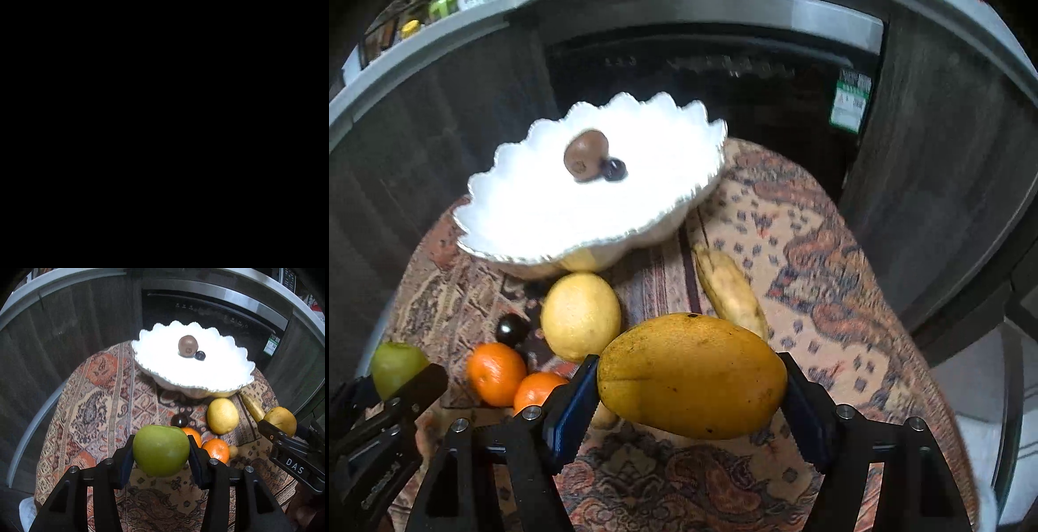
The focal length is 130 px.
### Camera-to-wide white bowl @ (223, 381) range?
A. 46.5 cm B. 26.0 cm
B

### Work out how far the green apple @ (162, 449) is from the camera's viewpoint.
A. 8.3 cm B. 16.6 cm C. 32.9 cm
A

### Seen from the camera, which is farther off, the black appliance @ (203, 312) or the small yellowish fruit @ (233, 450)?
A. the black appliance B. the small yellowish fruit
A

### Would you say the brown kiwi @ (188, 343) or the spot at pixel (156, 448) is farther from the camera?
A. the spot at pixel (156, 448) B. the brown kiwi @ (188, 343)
B

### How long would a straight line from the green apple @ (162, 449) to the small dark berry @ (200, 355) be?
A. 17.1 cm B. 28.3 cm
B

